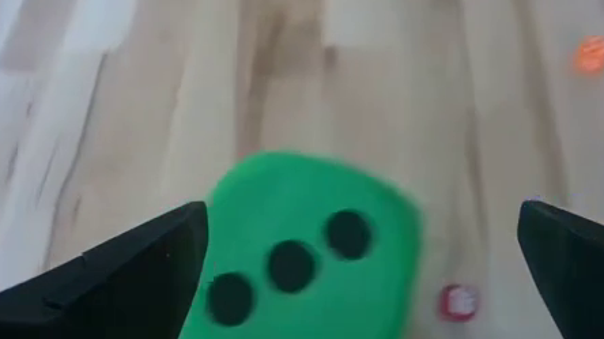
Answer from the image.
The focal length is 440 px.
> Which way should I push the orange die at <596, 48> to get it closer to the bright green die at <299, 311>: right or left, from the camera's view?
Left
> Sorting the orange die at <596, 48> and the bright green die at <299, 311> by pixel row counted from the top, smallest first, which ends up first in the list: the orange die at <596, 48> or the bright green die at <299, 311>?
The orange die
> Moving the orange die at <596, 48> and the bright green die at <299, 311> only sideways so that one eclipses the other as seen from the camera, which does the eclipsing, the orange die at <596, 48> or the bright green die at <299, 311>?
The bright green die
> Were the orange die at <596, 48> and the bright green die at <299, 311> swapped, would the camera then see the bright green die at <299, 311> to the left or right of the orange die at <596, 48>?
Right
